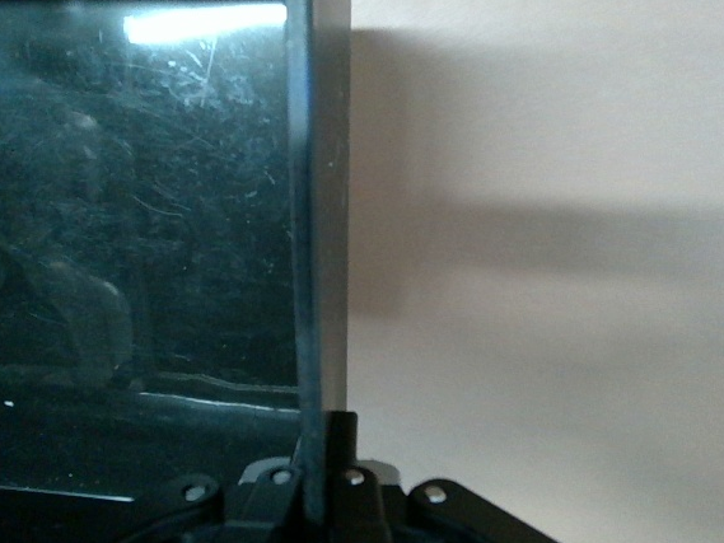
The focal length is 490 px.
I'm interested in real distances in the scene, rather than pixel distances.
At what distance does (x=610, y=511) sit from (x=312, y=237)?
10.76 inches

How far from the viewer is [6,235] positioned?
207mm

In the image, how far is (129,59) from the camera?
0.18 metres

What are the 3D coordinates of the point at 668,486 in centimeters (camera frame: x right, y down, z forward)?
(16.5, 11.6, 26.2)

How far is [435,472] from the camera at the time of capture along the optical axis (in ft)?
0.95

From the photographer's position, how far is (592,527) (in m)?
0.28

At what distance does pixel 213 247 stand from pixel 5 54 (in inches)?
4.10

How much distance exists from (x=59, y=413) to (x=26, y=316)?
0.05 m

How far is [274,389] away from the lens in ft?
0.71

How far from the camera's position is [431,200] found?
9.73 inches

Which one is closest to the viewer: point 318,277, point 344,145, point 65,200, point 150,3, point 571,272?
point 318,277

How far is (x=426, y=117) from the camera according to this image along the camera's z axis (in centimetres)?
23.7

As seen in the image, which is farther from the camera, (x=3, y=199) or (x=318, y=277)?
(x=3, y=199)

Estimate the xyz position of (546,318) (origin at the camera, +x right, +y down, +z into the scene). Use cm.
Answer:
(9.5, 2.4, 25.2)

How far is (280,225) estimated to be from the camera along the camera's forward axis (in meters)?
0.20

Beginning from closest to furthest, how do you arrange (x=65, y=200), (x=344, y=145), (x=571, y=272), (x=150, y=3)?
(x=344, y=145) < (x=150, y=3) < (x=65, y=200) < (x=571, y=272)

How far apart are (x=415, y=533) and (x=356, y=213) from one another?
173mm

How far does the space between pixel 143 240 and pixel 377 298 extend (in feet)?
0.40

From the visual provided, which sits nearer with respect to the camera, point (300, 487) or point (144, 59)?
point (300, 487)

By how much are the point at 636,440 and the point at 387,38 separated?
242mm

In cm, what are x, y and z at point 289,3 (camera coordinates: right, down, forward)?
(-1.2, -4.5, 8.1)

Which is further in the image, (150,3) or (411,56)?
(411,56)

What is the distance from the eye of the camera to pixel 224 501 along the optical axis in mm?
114
